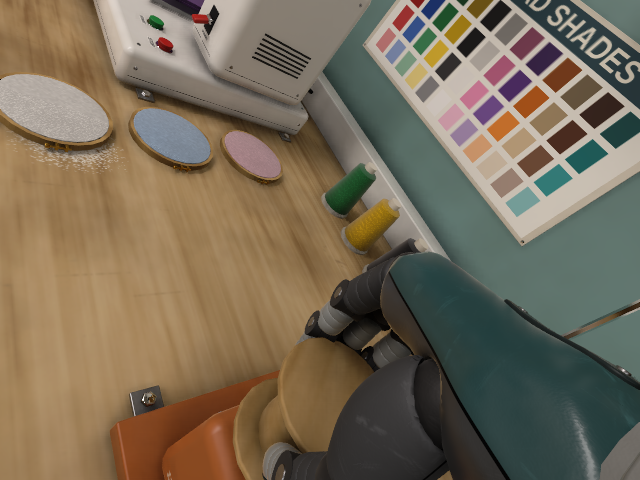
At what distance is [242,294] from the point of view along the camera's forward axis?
0.43 m

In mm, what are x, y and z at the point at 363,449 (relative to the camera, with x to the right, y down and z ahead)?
(11, 55, 94)

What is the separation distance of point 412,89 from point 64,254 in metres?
0.71

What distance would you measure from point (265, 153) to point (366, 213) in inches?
8.26

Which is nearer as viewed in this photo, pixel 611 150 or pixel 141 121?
pixel 141 121

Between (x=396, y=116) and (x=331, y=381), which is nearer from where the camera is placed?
(x=331, y=381)

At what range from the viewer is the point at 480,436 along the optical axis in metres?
0.07

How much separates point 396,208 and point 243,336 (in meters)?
0.34

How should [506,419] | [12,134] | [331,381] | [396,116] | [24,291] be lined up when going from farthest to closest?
[396,116] > [12,134] > [24,291] > [331,381] > [506,419]

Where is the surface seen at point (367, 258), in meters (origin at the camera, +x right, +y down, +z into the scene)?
(0.088, 0.034, 0.663)

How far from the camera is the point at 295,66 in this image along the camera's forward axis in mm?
628

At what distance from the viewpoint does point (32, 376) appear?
265mm

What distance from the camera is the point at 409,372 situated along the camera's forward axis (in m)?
0.09

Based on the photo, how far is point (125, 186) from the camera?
42.2 centimetres

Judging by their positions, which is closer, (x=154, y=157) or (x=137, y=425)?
(x=137, y=425)

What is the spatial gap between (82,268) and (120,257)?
0.119ft

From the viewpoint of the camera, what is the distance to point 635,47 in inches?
20.92

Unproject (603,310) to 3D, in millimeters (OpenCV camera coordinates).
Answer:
(436, 108, 554)

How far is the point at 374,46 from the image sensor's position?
0.85m

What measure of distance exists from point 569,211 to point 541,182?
0.07 metres

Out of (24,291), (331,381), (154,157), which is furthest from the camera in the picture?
(154,157)

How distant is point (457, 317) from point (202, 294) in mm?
347

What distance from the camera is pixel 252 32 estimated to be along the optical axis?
54.6cm
